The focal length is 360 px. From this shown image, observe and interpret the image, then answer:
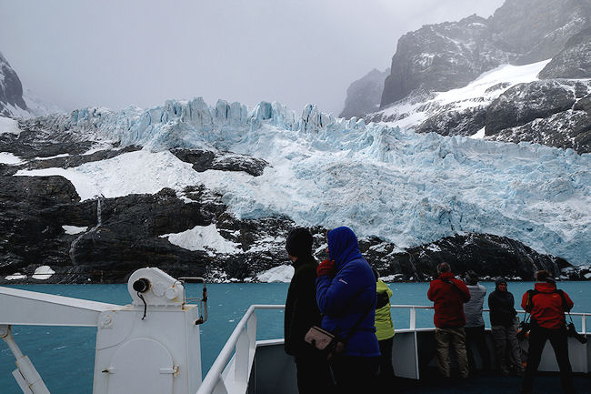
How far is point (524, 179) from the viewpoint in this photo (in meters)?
37.9

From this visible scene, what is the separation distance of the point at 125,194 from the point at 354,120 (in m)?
31.3

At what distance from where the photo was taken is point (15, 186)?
129 feet

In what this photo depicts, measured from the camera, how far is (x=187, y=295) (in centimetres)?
2209

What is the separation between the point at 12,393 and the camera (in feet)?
24.1

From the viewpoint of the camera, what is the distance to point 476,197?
3716 centimetres

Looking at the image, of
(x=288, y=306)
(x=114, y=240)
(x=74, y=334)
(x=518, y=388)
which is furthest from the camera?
(x=114, y=240)

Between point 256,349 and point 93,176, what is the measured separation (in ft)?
157

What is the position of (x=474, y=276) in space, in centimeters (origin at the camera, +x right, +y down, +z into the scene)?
(254, 112, 505)

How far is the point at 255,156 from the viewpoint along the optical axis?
4778 cm

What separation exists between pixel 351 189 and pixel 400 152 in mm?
10180

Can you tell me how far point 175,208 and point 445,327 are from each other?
124 ft

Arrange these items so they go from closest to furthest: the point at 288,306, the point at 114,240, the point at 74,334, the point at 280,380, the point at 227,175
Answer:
the point at 288,306 < the point at 280,380 < the point at 74,334 < the point at 114,240 < the point at 227,175

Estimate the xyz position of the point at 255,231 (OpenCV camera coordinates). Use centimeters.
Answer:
(-425, 363, 3731)

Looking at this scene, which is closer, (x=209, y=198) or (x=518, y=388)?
(x=518, y=388)

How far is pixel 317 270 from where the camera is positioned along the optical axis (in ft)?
6.57

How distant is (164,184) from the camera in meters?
42.5

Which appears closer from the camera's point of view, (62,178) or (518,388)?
(518,388)

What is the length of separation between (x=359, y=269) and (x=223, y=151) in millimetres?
47354

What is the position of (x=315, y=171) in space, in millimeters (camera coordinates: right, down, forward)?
(2284, -2975, 41500)

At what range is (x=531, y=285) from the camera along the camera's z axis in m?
30.7

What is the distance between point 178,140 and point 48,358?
37859 millimetres

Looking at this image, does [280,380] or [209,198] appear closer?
[280,380]
